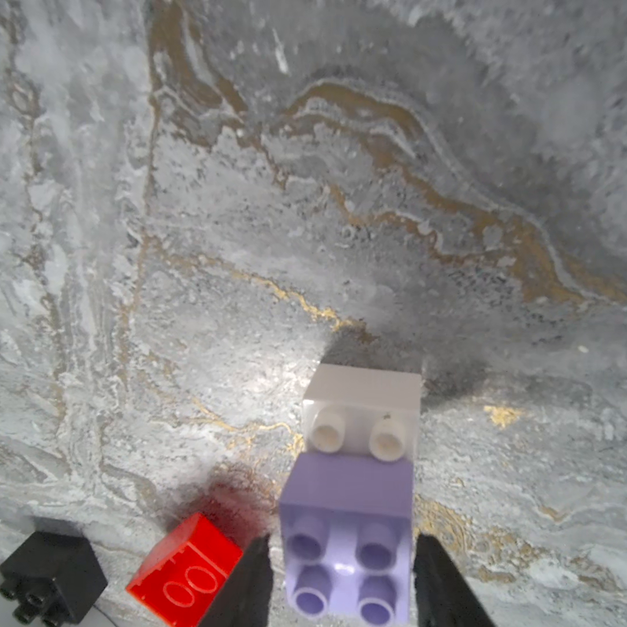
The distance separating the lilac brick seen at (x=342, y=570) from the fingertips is 8 millimeters.
